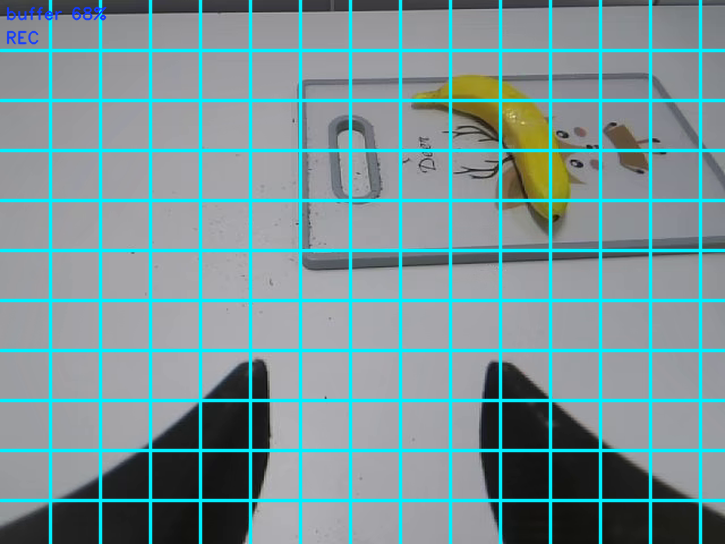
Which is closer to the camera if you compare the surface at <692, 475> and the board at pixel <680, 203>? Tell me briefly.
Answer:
The surface at <692, 475> is nearer.
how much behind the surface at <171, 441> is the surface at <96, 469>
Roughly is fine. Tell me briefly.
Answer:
The surface at <96, 469> sits 24 cm further back.
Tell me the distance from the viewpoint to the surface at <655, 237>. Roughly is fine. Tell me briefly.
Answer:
43 cm.
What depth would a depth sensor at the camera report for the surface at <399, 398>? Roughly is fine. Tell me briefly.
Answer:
The depth is 35 cm.
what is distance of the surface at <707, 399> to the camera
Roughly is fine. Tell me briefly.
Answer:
I'd estimate 35 cm.
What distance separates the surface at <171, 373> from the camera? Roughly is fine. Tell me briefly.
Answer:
Somewhere near 36 cm.
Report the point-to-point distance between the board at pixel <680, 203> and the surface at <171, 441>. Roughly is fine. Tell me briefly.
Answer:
Best guess: 47 cm.
